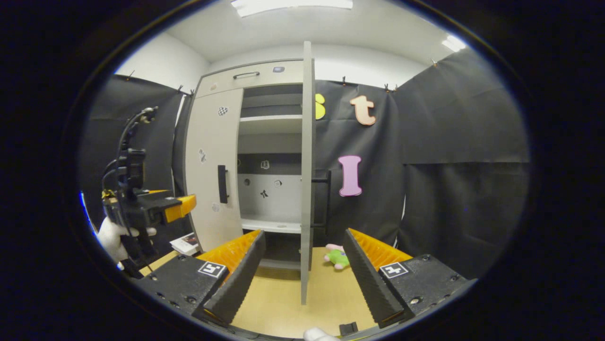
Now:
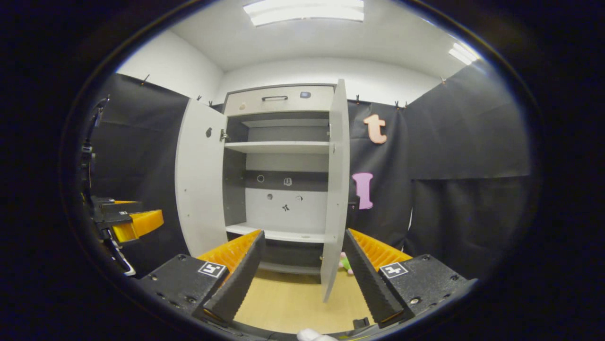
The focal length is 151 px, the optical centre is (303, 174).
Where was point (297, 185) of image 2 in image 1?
[274, 168]
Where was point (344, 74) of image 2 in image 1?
[331, 58]
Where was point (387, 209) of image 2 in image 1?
[377, 196]
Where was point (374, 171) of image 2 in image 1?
[362, 154]
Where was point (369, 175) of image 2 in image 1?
[357, 158]
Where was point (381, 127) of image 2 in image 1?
[369, 108]
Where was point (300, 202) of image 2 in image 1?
[278, 187]
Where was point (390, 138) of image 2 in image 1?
[379, 120]
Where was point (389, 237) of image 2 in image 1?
[381, 228]
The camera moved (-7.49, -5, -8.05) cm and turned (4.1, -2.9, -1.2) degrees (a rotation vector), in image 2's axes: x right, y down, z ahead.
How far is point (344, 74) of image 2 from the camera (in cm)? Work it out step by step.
Same point in image 1: (331, 58)
Lens distortion: too large to triangulate
Depth ≈ 128.8 cm
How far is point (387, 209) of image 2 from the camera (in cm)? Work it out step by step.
Same point in image 1: (377, 196)
Lens distortion: too large to triangulate
Depth ≈ 105.4 cm
